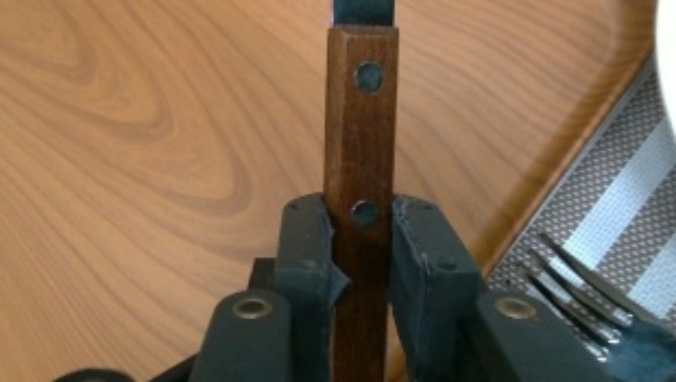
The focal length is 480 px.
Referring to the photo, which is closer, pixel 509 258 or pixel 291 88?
pixel 509 258

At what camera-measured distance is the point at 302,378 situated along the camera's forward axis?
0.245ft

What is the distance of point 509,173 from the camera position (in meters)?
0.16

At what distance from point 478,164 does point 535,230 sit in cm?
2.8

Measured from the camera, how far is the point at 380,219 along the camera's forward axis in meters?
0.09

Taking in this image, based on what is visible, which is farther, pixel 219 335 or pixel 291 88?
pixel 291 88

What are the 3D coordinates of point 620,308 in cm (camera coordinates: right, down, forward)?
(8.5, 3.5, 14.4)

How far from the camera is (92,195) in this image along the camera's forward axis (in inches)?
7.12

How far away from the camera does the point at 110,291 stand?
0.556ft

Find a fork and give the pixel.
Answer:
[587,304]

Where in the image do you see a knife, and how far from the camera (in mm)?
(358, 162), 91 mm

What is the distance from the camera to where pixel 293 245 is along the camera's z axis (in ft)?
0.27

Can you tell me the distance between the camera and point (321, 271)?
74 millimetres

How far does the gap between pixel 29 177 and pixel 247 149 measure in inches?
3.72

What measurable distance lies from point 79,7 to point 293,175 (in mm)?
131

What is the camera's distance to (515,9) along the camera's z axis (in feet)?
0.57

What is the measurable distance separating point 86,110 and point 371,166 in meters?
0.15

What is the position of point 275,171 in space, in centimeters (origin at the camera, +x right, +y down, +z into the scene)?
(-2.2, -0.7, 17.1)

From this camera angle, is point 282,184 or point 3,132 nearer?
point 282,184
